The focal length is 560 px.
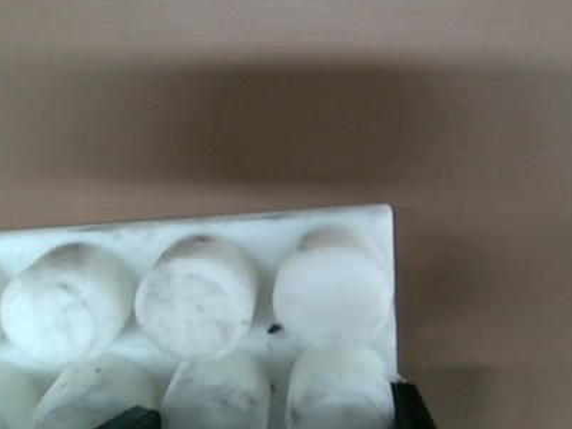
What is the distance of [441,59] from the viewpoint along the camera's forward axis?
0.13 metres

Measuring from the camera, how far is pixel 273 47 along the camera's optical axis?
129mm

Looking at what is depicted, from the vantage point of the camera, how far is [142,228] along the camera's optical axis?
0.465ft

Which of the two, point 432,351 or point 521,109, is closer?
point 521,109

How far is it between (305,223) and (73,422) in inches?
2.96

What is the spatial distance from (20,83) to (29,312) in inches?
2.15

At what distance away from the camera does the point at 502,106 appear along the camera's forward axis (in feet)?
0.43

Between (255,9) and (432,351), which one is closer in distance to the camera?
(255,9)

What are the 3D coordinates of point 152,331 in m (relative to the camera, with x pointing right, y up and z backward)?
(-0.032, -0.028, -0.133)

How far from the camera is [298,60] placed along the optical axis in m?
0.13

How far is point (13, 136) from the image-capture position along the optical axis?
0.454 feet

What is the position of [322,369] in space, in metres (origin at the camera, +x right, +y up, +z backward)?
(0.009, -0.038, -0.137)

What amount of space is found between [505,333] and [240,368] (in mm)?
71

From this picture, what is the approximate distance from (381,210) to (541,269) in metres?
0.05

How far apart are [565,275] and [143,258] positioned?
0.11m

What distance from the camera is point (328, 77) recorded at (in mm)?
130

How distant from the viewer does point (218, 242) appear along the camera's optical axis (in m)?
0.14

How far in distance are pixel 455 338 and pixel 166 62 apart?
10.3 cm

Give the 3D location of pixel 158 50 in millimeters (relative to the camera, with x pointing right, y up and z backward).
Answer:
(-30, 38, -130)

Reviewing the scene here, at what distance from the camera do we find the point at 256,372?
14.5 cm
